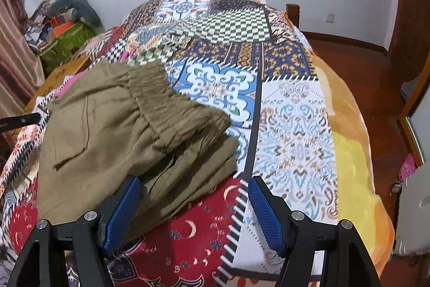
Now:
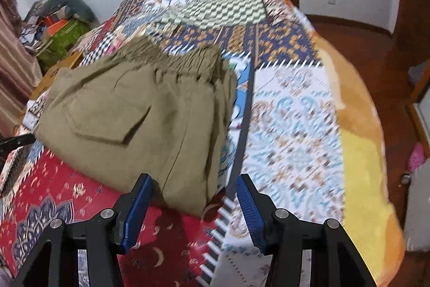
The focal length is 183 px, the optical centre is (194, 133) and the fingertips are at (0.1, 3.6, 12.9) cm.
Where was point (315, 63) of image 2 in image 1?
[312, 78]
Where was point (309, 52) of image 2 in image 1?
[307, 69]
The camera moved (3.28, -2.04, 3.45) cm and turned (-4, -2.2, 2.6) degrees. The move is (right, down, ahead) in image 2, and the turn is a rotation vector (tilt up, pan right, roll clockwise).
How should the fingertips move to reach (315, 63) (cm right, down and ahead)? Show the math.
Match in image 1: (312, 78)
Lens distortion: too large to triangulate
Depth by eye ≈ 19.1 cm
Right of the camera ≈ 16.2 cm
Down from the camera ≈ -9.4 cm
Offset = (right, down, depth) - fingertips = (16.2, -9.4, 19.1) - (0.1, 3.6, 12.9) = (16.1, -13.0, 6.2) cm
Between the fingers? no
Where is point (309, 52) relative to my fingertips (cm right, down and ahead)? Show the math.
Match in image 1: (307, 69)
Lens distortion: too large to triangulate
Depth by eye ≈ 20.1 cm
Right of the camera ≈ 16.3 cm
Down from the camera ≈ -11.4 cm
Offset = (right, down, depth) - fingertips = (16.3, -11.4, 20.1) - (0.1, 3.6, 12.9) = (16.2, -15.0, 7.2) cm
Between the fingers? no
